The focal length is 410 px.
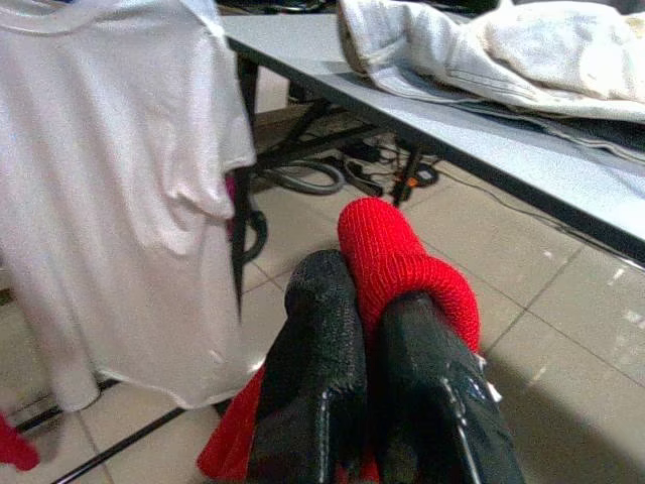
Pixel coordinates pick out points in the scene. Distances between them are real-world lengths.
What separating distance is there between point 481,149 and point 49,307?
64.8cm

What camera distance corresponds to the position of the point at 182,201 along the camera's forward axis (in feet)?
1.643

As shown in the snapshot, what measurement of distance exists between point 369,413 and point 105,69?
1.509 ft

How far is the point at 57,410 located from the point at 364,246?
97.2 centimetres

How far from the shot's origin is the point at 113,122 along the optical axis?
445mm

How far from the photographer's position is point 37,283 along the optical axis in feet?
1.934

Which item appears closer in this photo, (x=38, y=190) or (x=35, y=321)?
(x=38, y=190)

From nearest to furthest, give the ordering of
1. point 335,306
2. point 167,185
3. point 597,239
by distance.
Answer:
point 335,306 < point 597,239 < point 167,185

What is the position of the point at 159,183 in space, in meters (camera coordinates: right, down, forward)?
(-0.198, -0.070, 0.489)

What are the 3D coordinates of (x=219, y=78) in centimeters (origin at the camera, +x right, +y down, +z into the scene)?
(-10.9, -16.7, 41.8)

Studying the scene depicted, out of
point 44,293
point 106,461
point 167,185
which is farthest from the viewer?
point 106,461

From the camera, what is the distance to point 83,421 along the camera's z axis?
799 millimetres

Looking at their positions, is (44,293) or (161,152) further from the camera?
(44,293)

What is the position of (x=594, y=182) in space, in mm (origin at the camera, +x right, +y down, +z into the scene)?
(222, -49, 335)

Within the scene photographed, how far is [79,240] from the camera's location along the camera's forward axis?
1.827ft

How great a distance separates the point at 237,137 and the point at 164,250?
0.637 ft

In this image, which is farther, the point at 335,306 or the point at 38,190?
the point at 38,190

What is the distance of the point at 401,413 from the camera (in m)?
0.059

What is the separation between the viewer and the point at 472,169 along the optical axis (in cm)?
34.6

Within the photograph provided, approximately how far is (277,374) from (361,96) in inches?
15.20

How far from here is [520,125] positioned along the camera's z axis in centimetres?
41.3

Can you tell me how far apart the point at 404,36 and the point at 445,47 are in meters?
0.042

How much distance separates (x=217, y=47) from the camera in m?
0.400
